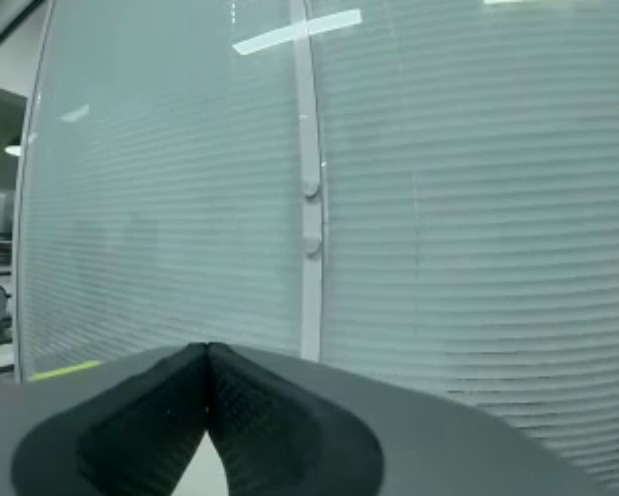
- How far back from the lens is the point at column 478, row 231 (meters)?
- approximately 0.469 m
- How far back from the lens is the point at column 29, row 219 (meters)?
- approximately 0.756 m
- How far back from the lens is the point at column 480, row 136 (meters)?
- approximately 0.459 m
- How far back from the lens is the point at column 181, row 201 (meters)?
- approximately 0.598 m
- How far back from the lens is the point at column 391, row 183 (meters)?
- approximately 0.496 m
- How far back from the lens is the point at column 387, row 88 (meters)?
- approximately 0.487 m
